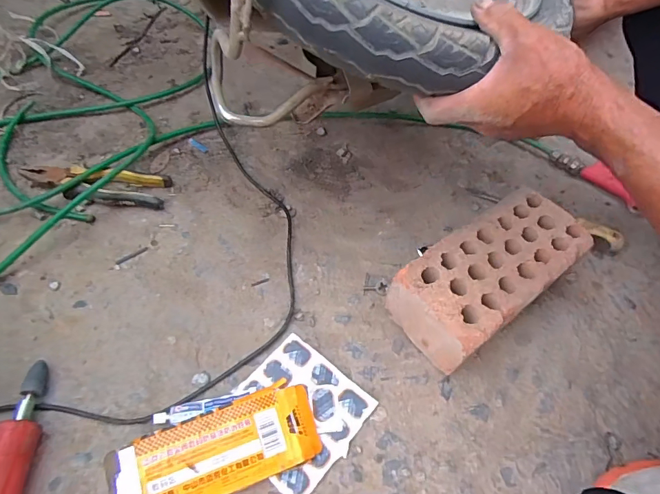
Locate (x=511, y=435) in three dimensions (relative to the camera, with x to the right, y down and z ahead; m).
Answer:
(0.195, 0.202, 0.445)

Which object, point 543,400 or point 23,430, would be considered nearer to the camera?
point 23,430

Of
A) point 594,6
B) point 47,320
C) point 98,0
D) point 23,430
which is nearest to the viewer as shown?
point 23,430

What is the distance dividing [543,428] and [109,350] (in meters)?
0.485

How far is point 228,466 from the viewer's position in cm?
38.5

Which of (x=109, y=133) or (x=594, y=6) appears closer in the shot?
(x=594, y=6)

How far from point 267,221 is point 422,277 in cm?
24.0

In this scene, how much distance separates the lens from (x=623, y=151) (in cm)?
28.8

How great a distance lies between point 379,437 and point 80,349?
0.342 metres

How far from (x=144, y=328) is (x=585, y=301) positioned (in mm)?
554

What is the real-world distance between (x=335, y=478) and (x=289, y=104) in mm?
374

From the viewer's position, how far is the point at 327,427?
1.411ft

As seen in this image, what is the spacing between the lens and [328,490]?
1.319 ft

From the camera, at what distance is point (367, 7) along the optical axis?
307 mm

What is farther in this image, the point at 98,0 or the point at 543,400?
the point at 98,0

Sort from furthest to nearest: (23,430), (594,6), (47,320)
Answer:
(47,320) > (594,6) > (23,430)

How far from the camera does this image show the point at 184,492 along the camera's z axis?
373 mm

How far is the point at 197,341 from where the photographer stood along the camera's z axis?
47.7 centimetres

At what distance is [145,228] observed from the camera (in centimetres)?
55.6

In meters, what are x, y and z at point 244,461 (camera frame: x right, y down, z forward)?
(-0.081, 0.202, 0.390)

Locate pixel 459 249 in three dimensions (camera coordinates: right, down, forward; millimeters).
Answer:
(145, 3, 464)

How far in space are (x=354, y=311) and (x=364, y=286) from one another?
3.6 centimetres

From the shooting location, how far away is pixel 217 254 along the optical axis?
1.776 ft
